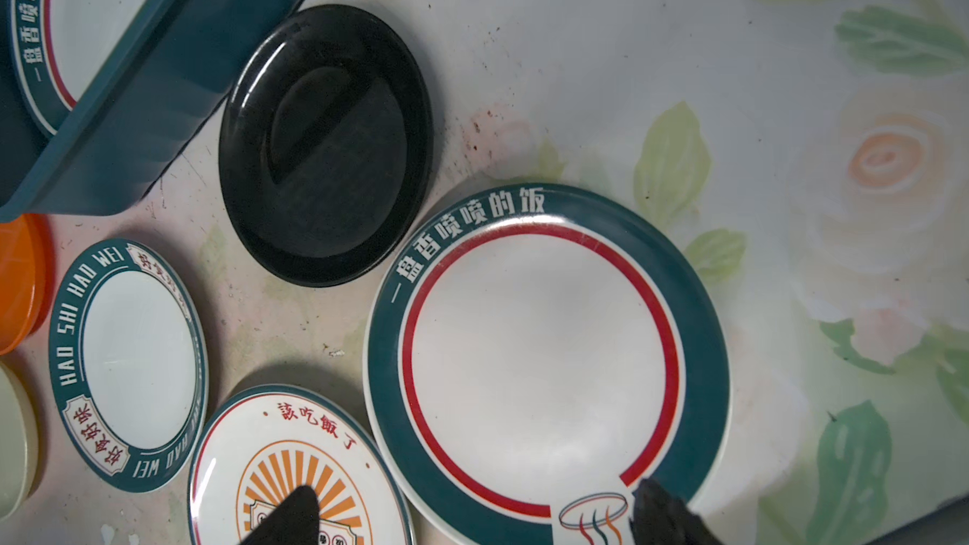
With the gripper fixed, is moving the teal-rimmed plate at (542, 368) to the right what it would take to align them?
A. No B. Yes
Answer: A
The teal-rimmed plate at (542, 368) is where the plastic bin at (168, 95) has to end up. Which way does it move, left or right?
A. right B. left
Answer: A
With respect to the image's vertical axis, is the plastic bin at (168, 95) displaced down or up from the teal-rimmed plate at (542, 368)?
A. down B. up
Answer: B
